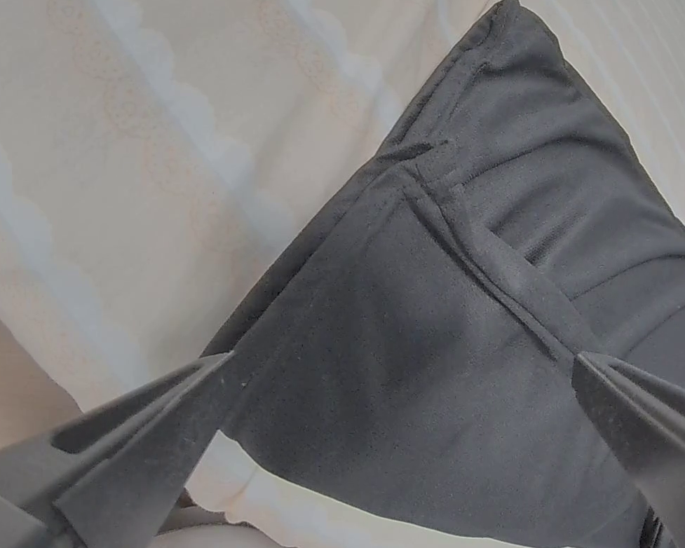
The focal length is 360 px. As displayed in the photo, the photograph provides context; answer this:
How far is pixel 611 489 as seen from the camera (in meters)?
0.223

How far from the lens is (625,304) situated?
229mm

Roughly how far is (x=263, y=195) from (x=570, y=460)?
0.240m

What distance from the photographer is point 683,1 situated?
39.1 centimetres

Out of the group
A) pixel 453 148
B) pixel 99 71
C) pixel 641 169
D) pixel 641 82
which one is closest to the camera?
pixel 99 71

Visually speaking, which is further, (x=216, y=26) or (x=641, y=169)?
(x=641, y=169)

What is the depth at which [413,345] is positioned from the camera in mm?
157

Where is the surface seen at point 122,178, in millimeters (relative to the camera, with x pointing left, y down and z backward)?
(85, -32, -127)

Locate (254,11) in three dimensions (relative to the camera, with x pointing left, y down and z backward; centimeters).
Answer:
(4.6, -11.8, -14.0)

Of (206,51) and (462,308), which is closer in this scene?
(206,51)

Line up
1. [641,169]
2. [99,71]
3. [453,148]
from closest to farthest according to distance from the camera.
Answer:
[99,71]
[453,148]
[641,169]

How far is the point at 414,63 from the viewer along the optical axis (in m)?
0.166

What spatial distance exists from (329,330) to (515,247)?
109 mm

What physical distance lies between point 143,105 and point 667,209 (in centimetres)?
40.6

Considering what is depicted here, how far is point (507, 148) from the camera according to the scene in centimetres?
17.5

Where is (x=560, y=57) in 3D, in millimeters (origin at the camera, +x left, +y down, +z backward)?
(-142, -137, -182)

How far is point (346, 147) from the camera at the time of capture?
0.156m

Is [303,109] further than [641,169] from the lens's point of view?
No

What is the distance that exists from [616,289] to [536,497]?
15.2cm

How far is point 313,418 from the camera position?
0.144 m

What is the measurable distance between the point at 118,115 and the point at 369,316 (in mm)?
128

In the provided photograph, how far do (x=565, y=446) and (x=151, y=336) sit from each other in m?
0.232

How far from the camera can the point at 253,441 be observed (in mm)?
136
